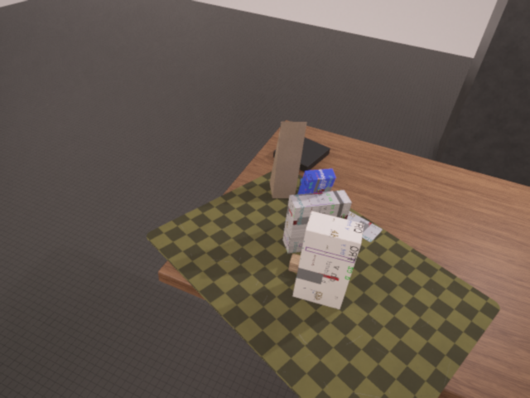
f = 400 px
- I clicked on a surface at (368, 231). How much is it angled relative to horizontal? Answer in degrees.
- roughly 0 degrees
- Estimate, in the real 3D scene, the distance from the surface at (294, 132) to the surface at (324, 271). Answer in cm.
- roughly 30 centimeters
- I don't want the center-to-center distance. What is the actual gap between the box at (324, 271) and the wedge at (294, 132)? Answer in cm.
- roughly 23 centimeters
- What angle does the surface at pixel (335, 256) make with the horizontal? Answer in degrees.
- roughly 90 degrees
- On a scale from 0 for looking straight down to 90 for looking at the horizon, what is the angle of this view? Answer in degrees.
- roughly 51 degrees
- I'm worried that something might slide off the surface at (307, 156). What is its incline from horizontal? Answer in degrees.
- roughly 0 degrees
